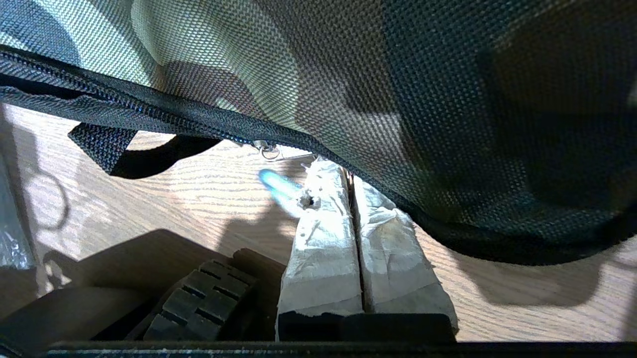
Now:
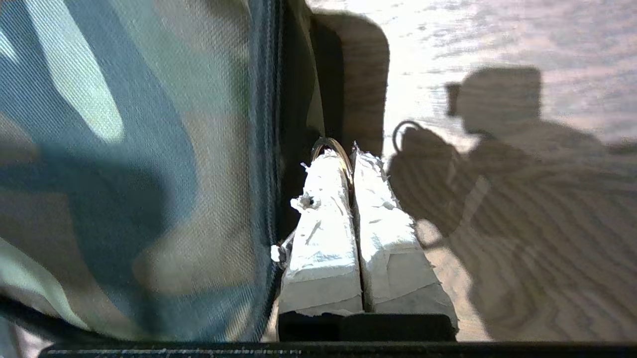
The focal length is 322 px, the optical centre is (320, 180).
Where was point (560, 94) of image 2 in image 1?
out of view
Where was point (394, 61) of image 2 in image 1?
out of view
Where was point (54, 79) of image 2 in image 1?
out of view
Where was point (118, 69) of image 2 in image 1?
out of view
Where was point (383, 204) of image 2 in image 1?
on the gripper
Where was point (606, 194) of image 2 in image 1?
out of view
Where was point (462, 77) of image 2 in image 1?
out of view
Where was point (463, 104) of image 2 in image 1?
out of view
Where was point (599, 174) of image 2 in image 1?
out of view
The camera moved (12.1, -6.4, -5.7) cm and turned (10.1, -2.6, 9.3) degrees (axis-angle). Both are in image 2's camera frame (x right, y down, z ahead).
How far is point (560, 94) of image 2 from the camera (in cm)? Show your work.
Match in image 1: out of view, so can't triangulate
Depth by eye ≈ 23.1 cm
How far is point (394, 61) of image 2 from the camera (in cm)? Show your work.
Match in image 1: out of view, so can't triangulate
Depth by eye ≈ 25.6 cm
